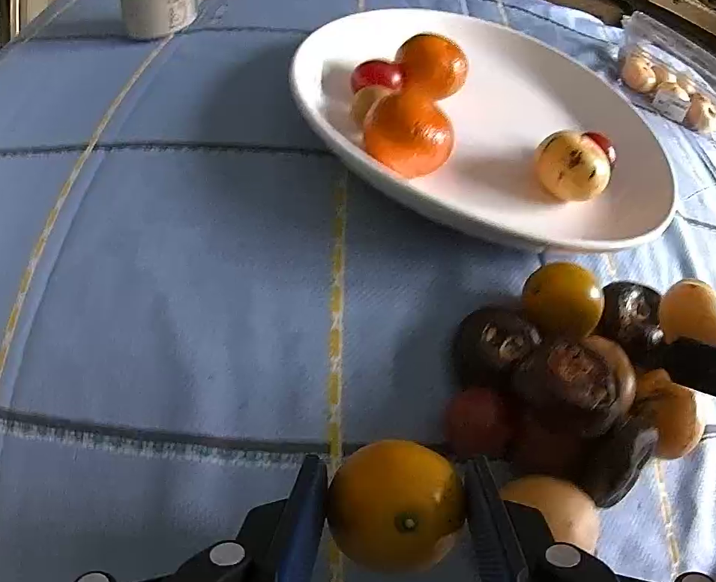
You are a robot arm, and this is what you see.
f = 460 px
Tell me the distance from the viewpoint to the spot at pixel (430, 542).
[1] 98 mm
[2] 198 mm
1
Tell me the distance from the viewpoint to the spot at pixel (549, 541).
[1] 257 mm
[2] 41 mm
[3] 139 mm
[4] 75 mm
4
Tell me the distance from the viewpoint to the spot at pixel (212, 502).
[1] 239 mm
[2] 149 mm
2
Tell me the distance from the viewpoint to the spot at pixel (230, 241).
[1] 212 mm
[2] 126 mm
1
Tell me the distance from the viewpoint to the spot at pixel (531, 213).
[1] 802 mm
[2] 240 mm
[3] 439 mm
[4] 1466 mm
2
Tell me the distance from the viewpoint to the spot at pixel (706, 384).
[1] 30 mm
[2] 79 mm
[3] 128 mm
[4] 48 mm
3
